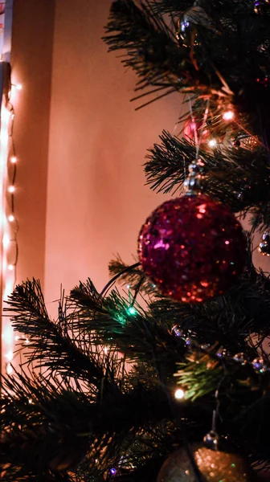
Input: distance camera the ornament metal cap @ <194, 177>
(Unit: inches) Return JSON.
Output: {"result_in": 18.6}
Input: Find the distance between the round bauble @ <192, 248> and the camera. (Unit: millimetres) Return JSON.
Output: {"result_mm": 437}
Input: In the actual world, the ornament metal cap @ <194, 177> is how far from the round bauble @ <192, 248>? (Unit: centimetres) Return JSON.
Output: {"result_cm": 6.5}
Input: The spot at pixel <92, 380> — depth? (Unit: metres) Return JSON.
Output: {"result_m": 0.529}
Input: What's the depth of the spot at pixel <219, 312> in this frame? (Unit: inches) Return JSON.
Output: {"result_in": 23.0}
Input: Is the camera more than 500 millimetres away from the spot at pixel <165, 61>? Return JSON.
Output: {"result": false}
